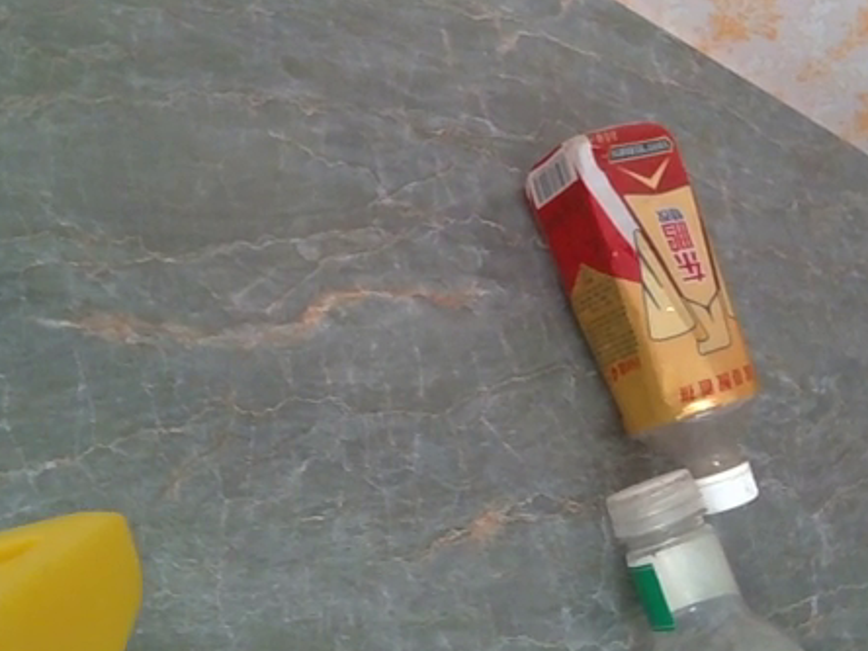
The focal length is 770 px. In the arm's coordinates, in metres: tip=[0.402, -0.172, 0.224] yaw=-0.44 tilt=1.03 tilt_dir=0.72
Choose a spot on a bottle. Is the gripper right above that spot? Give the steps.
Bottle: at (610, 198)
Going straight down, the gripper lands at: (181, 606)
Offset right in the picture ≈ 0.144 m
Offset up in the picture ≈ 0.171 m
Picture right, in the arm's axes = (cos(yaw), sin(yaw)) = (cos(-0.44), sin(-0.44)) = (0.905, -0.426)
Picture up, in the arm's axes = (-sin(yaw), cos(yaw)) = (0.426, 0.905)
Move = offset right × picture right + offset up × picture up = 0.144 × (0.905, -0.426) + 0.171 × (0.426, 0.905) = (0.203, 0.093) m
Target = tip + move = (0.402, -0.172) + (0.203, 0.093) = (0.605, -0.079) m
Distance to move = √(0.203² + 0.093²) = 0.223 m
Lined up (within 0.02 m)? 0.223 ≥ 0.02, so no
